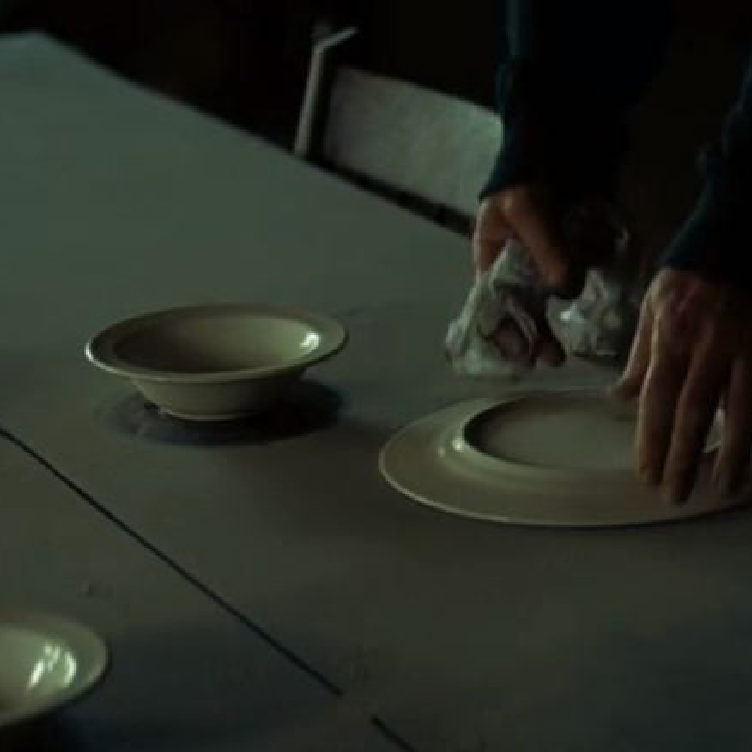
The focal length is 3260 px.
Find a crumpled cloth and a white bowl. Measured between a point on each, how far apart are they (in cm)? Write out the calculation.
Crumpled cloth: pixel (527, 306), depth ≈ 220.6 cm
White bowl: pixel (217, 356), depth ≈ 217.2 cm
Gap across the image ≈ 21.1 cm
Depth gap = 220.6 − 217.2 = 3.4 cm
Straight-line distance = √(gap across the image² + depth gap²) = √(21.1² + 3.4²) = 21.4 cm
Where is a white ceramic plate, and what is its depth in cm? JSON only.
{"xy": [555, 462], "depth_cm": 202.9}
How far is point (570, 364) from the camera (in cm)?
223.2
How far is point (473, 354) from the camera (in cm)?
220.9
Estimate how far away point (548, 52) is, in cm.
227.2
